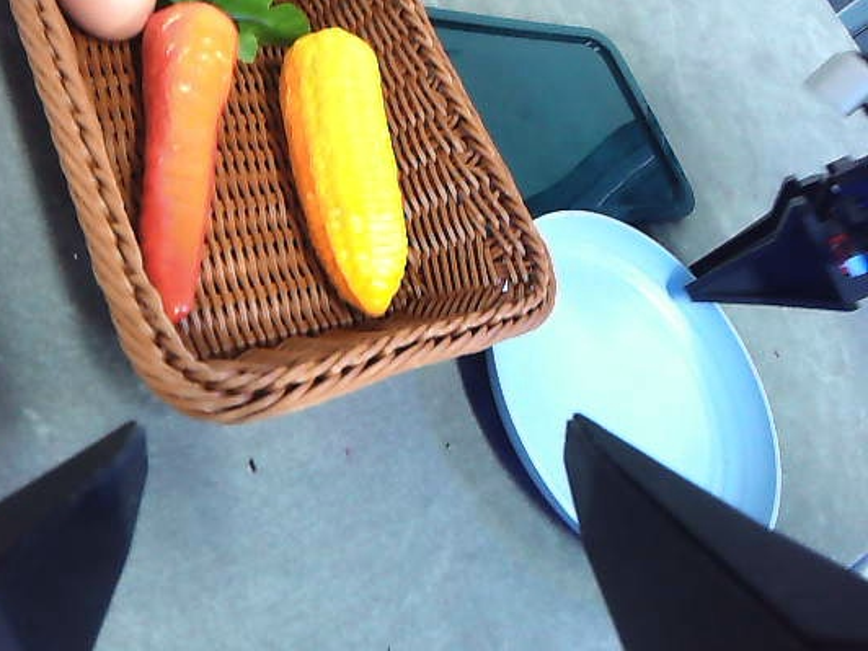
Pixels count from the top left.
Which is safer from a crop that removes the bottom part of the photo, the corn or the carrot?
the carrot
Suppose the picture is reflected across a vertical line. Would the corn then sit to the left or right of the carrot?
left
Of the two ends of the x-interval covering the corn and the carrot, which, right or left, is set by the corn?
right
